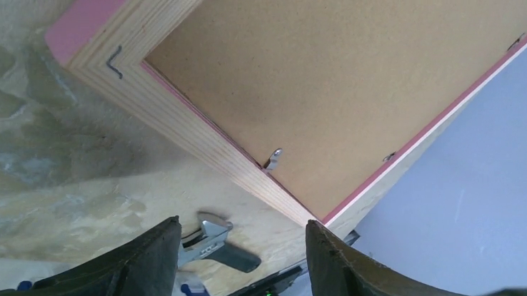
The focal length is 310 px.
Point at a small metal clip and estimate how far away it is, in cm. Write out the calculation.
Pixel: (273, 162)
Edges: (265, 172), (281, 148)
Size in the image = sqrt((281 - 265)**2 + (172 - 148)**2) = 29 px
Actual size ~ 2.0 cm
Distance = focal length * actual size / size in the image = 310 * 2.0 / 29 = 21.4 cm
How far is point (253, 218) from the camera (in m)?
0.28
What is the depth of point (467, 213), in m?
0.54
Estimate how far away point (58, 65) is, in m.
0.10
